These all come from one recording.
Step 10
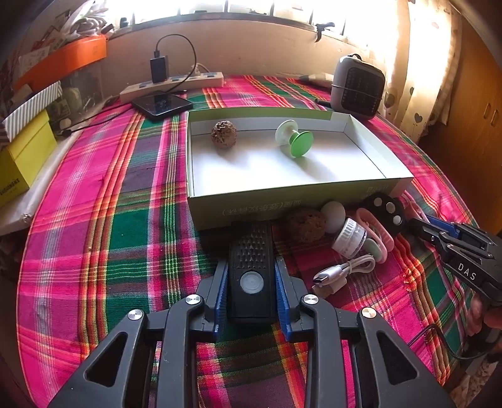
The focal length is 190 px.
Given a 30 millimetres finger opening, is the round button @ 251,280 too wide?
no
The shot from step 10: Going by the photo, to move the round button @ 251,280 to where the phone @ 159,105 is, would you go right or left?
left
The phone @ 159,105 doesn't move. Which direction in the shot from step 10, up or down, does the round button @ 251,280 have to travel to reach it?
up
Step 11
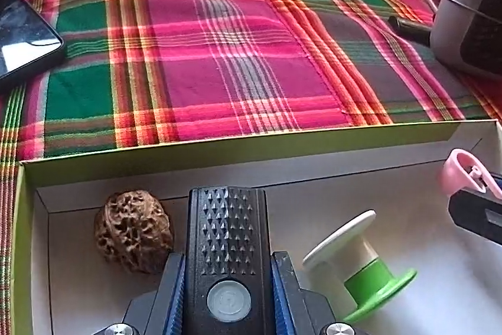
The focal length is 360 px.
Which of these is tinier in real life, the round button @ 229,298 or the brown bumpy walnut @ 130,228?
round button
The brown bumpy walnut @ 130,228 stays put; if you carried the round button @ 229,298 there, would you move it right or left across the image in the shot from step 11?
left
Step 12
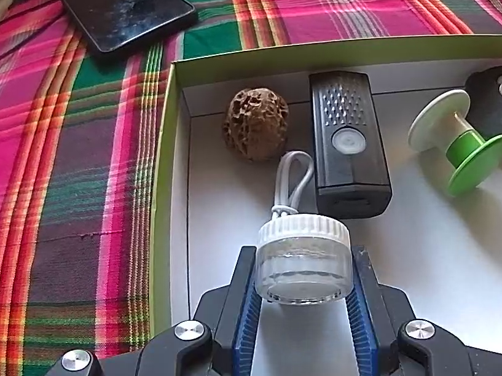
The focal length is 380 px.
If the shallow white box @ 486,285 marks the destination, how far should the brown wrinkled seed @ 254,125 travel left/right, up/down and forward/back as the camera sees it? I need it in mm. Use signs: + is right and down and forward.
89, 61, -18
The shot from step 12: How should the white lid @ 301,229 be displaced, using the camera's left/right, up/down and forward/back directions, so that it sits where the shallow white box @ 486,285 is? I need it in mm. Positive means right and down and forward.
71, 29, 28
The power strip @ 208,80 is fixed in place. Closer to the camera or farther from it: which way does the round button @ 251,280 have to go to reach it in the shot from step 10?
farther
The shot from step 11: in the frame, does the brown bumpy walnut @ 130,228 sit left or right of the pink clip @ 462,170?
left
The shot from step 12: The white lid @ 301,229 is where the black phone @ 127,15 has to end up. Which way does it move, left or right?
right
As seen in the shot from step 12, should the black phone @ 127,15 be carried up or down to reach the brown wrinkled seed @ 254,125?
down
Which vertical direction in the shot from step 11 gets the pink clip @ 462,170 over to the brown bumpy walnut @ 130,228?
down
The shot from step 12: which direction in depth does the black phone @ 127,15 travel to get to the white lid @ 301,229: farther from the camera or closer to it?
closer
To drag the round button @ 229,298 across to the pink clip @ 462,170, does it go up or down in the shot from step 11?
up
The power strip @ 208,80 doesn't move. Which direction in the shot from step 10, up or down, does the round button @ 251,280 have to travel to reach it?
up
